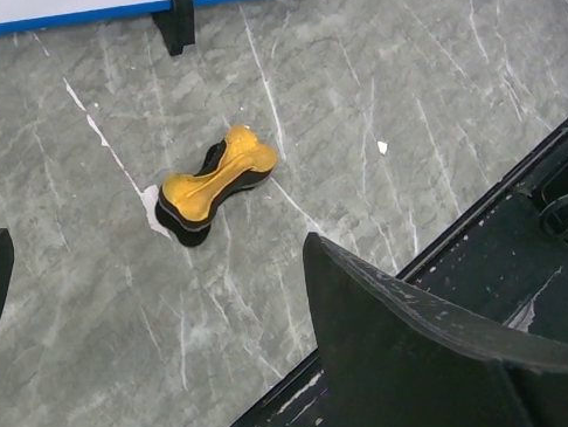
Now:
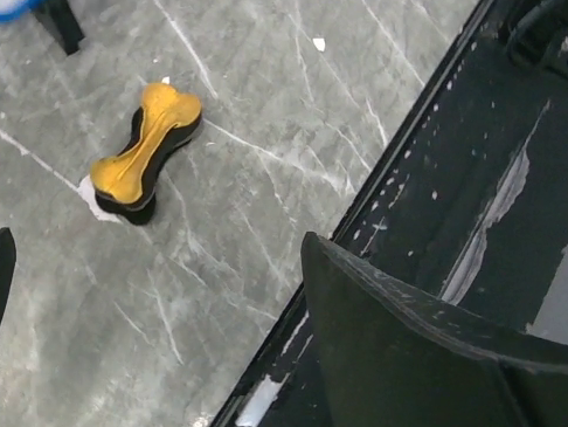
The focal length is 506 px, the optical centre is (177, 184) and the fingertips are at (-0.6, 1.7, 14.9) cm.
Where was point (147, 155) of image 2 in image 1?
[219, 185]
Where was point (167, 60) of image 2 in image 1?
[252, 112]
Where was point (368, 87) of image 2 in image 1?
[413, 199]
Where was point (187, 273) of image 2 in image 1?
[215, 306]
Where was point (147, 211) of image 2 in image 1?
[200, 235]
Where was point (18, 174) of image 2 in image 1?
[92, 161]
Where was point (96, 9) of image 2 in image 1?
[204, 47]
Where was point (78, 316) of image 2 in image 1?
[105, 310]
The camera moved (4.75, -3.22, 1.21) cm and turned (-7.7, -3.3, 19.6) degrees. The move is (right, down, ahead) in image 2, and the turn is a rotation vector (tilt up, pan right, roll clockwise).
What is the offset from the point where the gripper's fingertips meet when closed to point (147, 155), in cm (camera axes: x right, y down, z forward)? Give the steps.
Same point in image 1: (219, 185)
Lens distortion: small
Without the rotation = (219, 185) rotated by (7.7, 3.3, -19.6) degrees = (235, 98)
Disparity in x = 235 - 147 = 88 px
Pixels from centre = 235 - 177 = 58 px
Depth = (focal length · move right - pixels from centre · move ahead) / disparity = (506 · 4.75 - 58 · 1.21) / 88 = (2403.5 - 70.18) / 88 = 2333.32 / 88 = 26.5 cm
Right of the camera = (x - centre x) · depth / focal length = (147 - 177) · 26.5 / 506 = -1.6 cm
Down from the camera = (y - centre y) · depth / focal length = (155 - 184) · 26.5 / 506 = -1.5 cm
From the fingertips = (right, down, depth) - fingertips = (-1.6, -1.5, 26.5) - (-0.6, 1.7, 14.9) = (-1.0, -3.2, 11.6) cm
Would the fingertips close on that exact spot? no
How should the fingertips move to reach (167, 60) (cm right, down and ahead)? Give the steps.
Same point in image 1: (252, 112)
Lens distortion: small
Without the rotation = (252, 112) rotated by (7.7, 3.3, -19.6) degrees = (243, 14)
Disparity in x = 243 - 167 = 76 px
Pixels from centre = 243 - 177 = 66 px
Depth = (focal length · move right - pixels from centre · move ahead) / disparity = (506 · 4.75 - 66 · 1.21) / 76 = (2403.5 - 79.86) / 76 = 2323.64 / 76 = 30.6 cm
Right of the camera = (x - centre x) · depth / focal length = (167 - 177) · 30.6 / 506 = -0.6 cm
Down from the camera = (y - centre y) · depth / focal length = (60 - 184) · 30.6 / 506 = -7.5 cm
From the fingertips = (right, down, depth) - fingertips = (-0.6, -7.5, 30.6) - (-0.6, 1.7, 14.9) = (0.0, -9.2, 15.7) cm
Would the fingertips close on that exact spot? no
